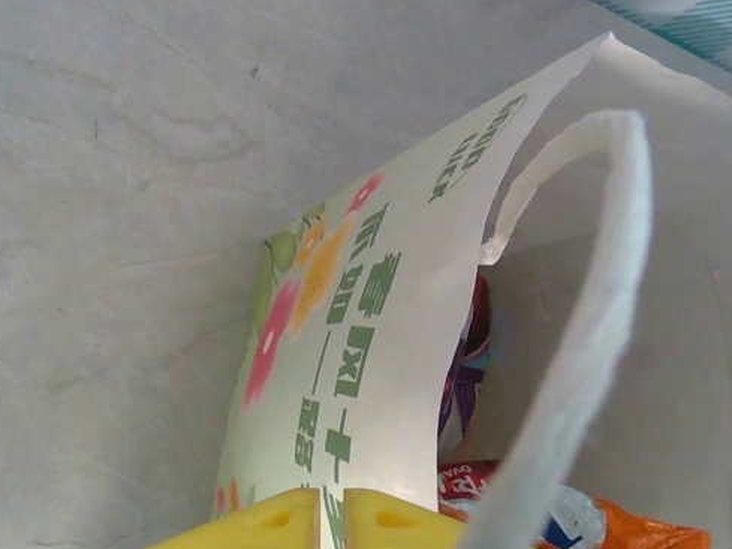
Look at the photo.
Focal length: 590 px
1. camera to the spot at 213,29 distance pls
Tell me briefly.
The spot at 213,29 sits 388 mm from the camera.
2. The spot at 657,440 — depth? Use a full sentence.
Relative to the camera, the spot at 657,440 sits at a depth of 243 mm.
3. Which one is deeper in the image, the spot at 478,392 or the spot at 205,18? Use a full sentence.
Of the spot at 205,18 and the spot at 478,392, the more remote from the camera is the spot at 205,18.
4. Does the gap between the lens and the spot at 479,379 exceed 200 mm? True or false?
True
